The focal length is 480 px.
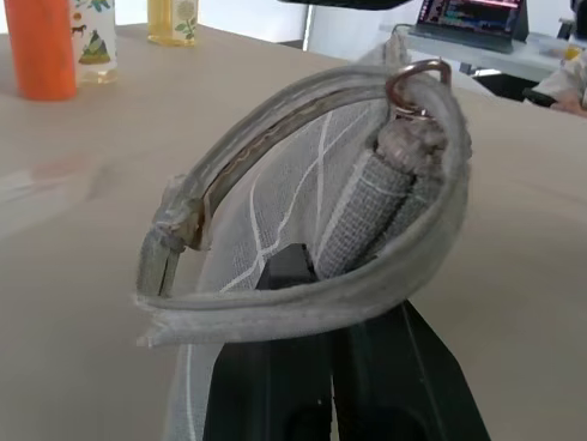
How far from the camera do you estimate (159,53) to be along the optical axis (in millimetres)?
606

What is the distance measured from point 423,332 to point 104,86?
1.483ft

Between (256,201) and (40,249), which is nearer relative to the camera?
(256,201)

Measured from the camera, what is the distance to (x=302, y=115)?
116 millimetres

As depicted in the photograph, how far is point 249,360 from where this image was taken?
0.202 feet

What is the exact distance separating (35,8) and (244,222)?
35.4cm

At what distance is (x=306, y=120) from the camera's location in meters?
0.116

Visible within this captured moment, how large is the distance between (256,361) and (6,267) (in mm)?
183

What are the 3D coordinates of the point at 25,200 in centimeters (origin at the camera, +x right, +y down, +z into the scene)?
(-14.6, -1.1, 24.9)

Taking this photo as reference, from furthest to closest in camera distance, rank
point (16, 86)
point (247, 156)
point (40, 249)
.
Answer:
1. point (16, 86)
2. point (40, 249)
3. point (247, 156)

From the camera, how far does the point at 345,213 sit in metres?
0.071

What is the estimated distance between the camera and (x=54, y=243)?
0.720 feet

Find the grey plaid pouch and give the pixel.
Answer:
[295,223]

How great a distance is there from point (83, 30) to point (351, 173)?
17.26 inches

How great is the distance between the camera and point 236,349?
63mm

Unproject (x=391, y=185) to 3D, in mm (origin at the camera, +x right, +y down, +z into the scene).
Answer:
(14, -5, 67)

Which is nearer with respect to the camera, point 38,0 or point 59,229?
point 59,229

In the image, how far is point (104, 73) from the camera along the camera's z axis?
17.91 inches
